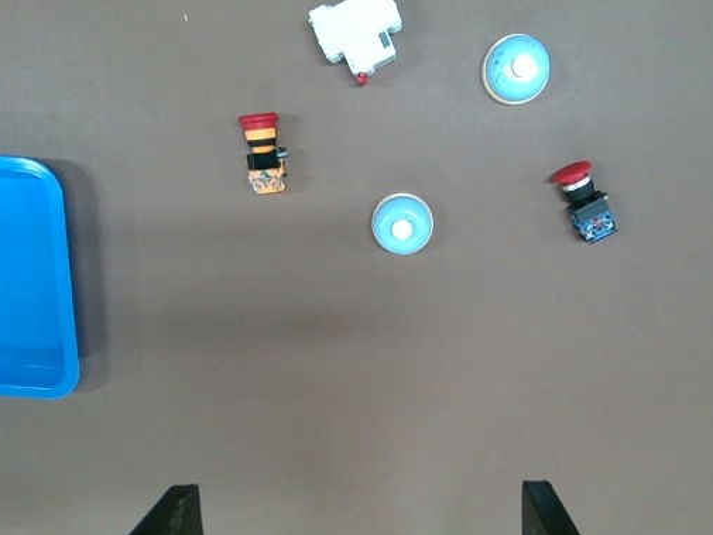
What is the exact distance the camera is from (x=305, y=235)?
592mm

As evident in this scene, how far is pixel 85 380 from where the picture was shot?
65.2cm

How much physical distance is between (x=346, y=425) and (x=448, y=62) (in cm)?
41.2

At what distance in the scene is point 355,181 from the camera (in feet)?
1.888

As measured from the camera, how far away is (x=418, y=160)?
0.565 meters

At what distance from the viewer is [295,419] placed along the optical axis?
64.1 centimetres

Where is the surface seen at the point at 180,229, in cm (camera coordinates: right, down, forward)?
(-18.8, -4.0, 60.2)

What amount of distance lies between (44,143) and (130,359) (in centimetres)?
24.7

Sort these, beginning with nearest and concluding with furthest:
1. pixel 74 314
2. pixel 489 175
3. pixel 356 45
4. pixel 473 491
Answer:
1. pixel 356 45
2. pixel 489 175
3. pixel 74 314
4. pixel 473 491

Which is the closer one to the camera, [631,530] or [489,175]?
[489,175]

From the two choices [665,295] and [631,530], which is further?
[631,530]

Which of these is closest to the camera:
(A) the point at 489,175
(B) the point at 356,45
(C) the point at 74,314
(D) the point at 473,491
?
(B) the point at 356,45

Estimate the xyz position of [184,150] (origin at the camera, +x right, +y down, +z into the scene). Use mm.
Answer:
(-176, -120, 582)

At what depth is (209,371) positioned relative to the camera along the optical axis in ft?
2.088

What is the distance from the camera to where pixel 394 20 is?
1.666 ft

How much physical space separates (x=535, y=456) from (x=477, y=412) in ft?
0.301

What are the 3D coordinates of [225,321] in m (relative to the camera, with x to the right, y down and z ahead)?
(-0.146, 0.061, 0.621)

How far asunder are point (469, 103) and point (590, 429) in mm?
394

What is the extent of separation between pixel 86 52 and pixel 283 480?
51.2 cm

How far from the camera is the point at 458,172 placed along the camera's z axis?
1.849 feet

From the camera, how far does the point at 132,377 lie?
646mm

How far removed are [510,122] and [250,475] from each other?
50.3cm

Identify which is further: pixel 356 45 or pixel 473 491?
pixel 473 491
